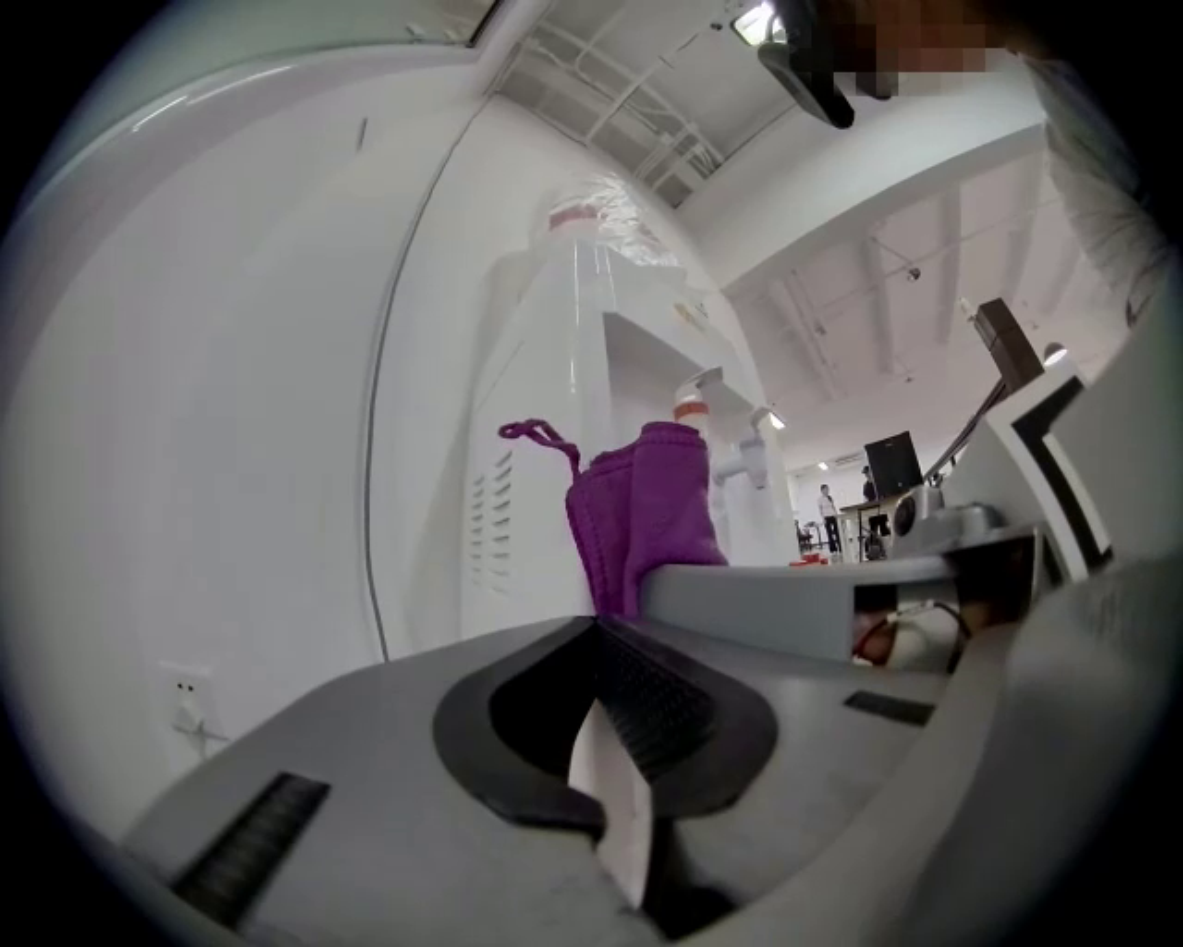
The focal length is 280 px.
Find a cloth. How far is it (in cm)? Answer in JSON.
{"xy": [638, 515], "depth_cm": 10.3}
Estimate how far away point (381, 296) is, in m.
0.335
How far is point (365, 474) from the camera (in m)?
0.293
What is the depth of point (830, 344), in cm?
336.5
